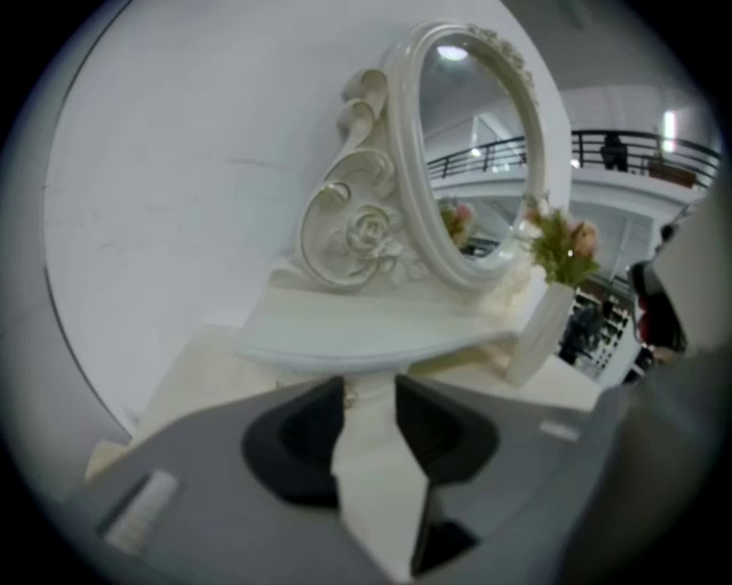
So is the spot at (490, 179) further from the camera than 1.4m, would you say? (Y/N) Y
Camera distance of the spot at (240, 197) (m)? 0.180m
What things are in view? Mirror, white vanity, vase, flowers, railing, gripper, people
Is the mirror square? No, it's oval.
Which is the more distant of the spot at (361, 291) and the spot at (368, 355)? the spot at (361, 291)
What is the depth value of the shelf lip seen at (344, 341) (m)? 0.150m
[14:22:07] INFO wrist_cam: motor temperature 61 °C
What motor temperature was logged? The logged motor temperature was 61 °C.
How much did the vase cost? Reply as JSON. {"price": null, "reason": "can't tell from the photo"}
